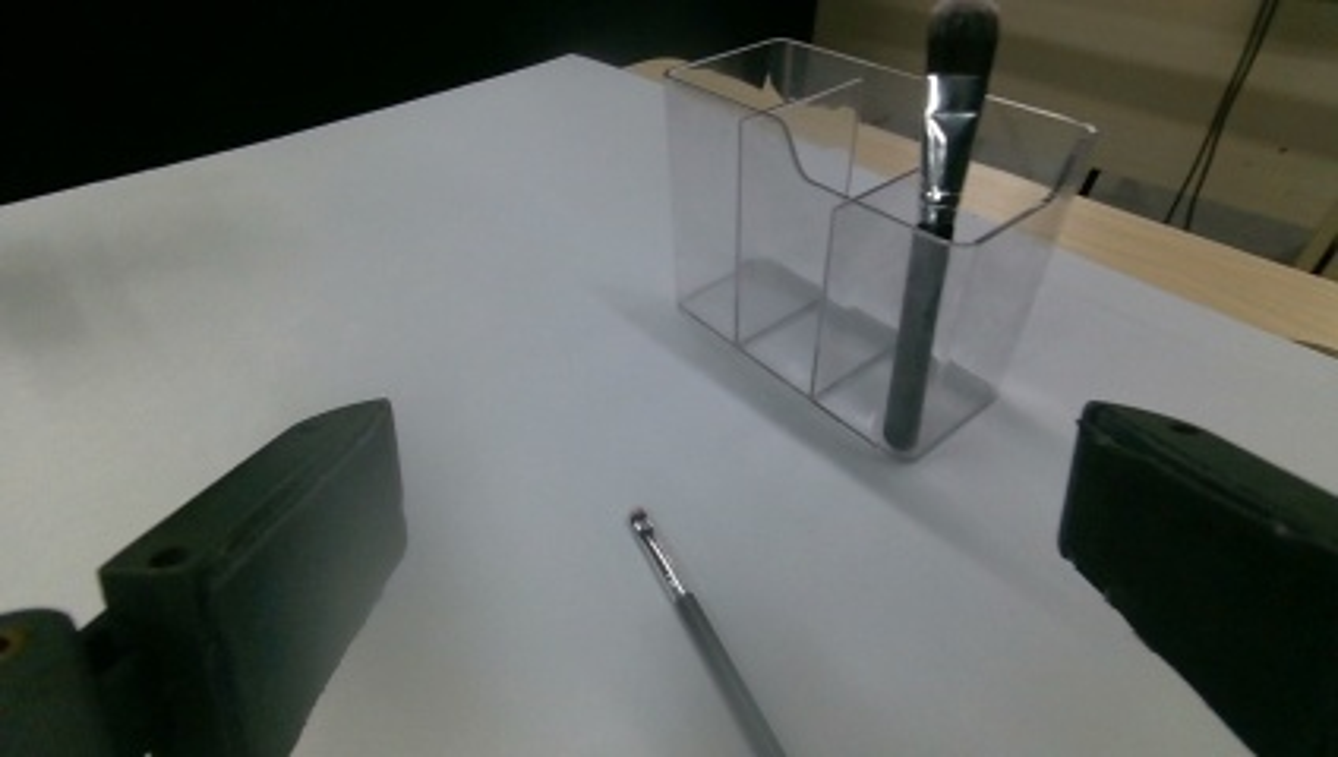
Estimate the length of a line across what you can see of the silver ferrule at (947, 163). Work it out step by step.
Actual size ≈ 4.4 cm
Edge pixels: (940, 224), (958, 77)
Apparent size = √((958 − 940)² + (224 − 77)²) = 148 px
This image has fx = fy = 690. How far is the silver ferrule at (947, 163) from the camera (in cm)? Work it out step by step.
Depth = focal length × actual size ÷ apparent size = 690 × 4.4 ÷ 148 = 20.5 cm
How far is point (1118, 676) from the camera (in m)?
0.174
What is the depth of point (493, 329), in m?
0.298
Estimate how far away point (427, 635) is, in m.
0.192
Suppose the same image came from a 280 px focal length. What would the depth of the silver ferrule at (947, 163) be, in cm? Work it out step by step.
Depth = focal length × actual size ÷ apparent size = 280 × 4.4 ÷ 148 = 8.3 cm
